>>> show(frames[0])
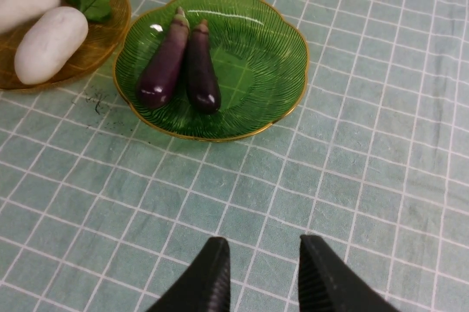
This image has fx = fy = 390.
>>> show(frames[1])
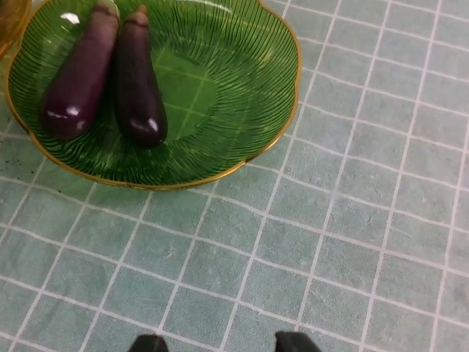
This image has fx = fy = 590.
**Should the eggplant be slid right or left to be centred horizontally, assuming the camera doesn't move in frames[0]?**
Right.

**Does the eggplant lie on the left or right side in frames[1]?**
Left.

